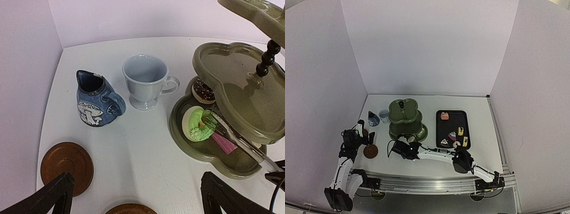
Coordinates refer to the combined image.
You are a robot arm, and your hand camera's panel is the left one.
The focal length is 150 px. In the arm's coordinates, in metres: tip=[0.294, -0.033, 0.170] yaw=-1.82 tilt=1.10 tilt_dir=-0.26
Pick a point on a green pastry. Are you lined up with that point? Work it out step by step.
Green pastry: at (191, 120)
Spot straight below the gripper: (135, 196)
Gap right in the picture: about 0.097 m
Gap up in the picture: about 0.121 m
Picture right, in the arm's axes = (cos(yaw), sin(yaw)) = (cos(-1.82), sin(-1.82)) = (-0.247, -0.969)
Picture up, in the arm's axes = (-sin(yaw), cos(yaw)) = (0.969, -0.247)
Move = gap right * picture right + gap up * picture up = 0.097 * (-0.247, -0.969) + 0.121 * (0.969, -0.247) = (0.093, -0.124) m
New position = tip + move = (0.294, -0.033) + (0.093, -0.124) = (0.387, -0.157) m
Length of the move = sqrt(0.093^2 + (-0.124)^2) = 0.155 m
Lined up (within 0.02 m)? 0.155 >= 0.02, so no
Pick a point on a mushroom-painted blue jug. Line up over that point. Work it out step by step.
Mushroom-painted blue jug: at (96, 104)
Spot straight below the gripper: (135, 196)
Gap right in the picture: about -0.075 m
Gap up in the picture: about 0.147 m
Picture right, in the arm's axes = (cos(yaw), sin(yaw)) = (cos(-1.82), sin(-1.82)) = (-0.247, -0.969)
Picture up, in the arm's axes = (-sin(yaw), cos(yaw)) = (0.969, -0.247)
Move = gap right * picture right + gap up * picture up = -0.075 * (-0.247, -0.969) + 0.147 * (0.969, -0.247) = (0.161, 0.036) m
New position = tip + move = (0.294, -0.033) + (0.161, 0.036) = (0.455, 0.003) m
Length of the move = sqrt(0.161^2 + 0.036^2) = 0.165 m
Lined up already (within 0.02 m)? 0.165 >= 0.02, so no
